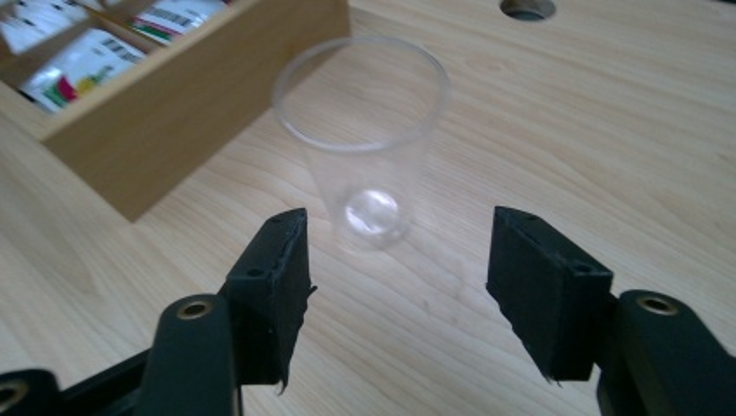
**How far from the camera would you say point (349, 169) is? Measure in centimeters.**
It's 15.2 cm away.

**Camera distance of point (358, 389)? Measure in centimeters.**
Point (358, 389) sits about 17.5 cm away.

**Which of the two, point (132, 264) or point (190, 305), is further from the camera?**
Point (132, 264) is further.

